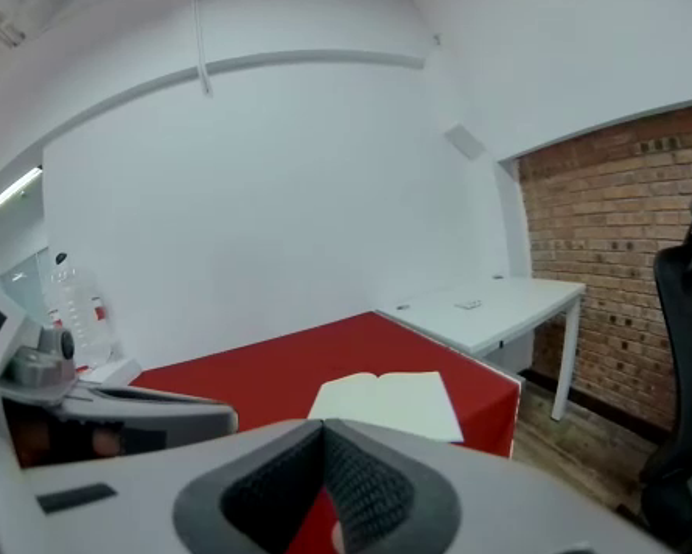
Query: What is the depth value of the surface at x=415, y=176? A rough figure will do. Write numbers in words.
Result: One hundred twenty-one centimetres.
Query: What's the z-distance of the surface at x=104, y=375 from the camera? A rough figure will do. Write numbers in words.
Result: Sixty centimetres.
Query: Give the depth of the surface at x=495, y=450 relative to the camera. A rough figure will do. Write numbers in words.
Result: Forty centimetres.
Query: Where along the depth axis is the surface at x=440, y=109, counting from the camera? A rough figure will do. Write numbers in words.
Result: One hundred twenty-four centimetres.
